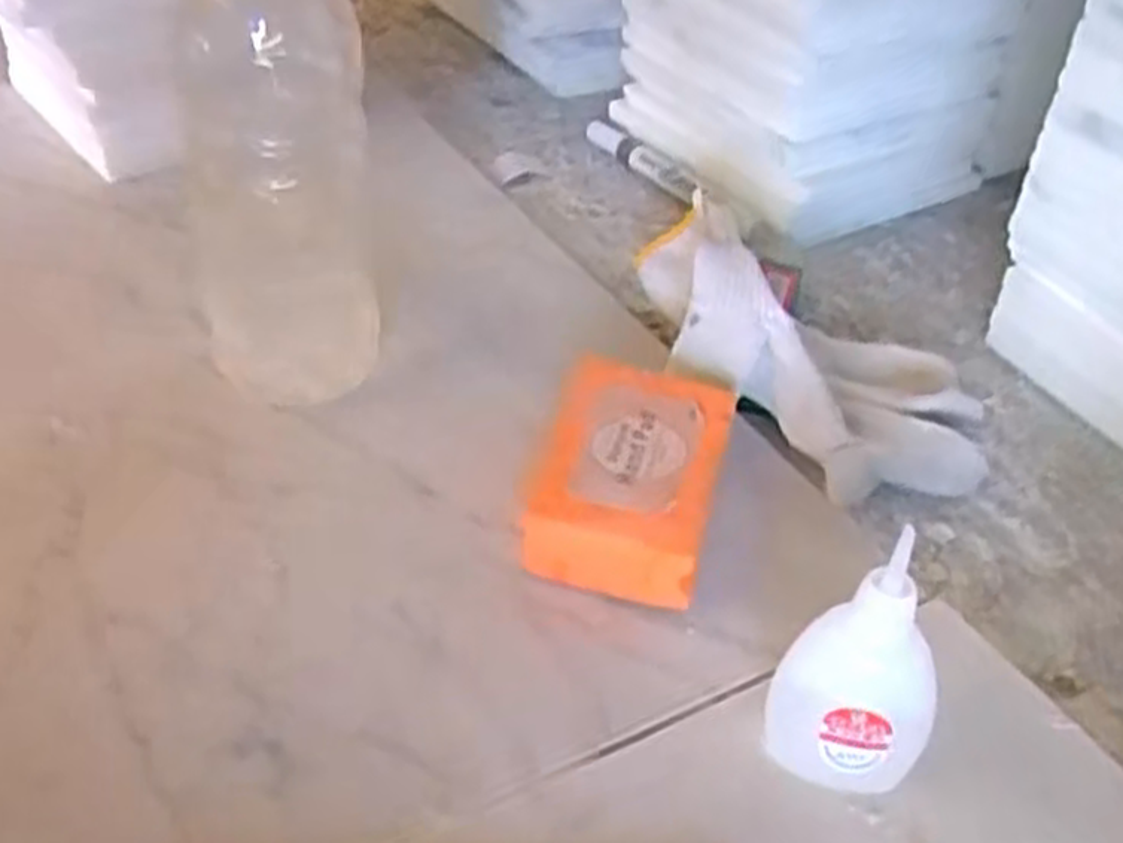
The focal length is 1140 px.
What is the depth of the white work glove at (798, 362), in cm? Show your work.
Edge pixels: (660, 234), (966, 495)
True span: about 16.7 cm
Span in pixels = sqrt((966 - 660)^2 + (495 - 234)^2) = 402 px
Depth = focal length * true span / span in pixels = 1140 * 16.7 / 402 = 47.4 cm
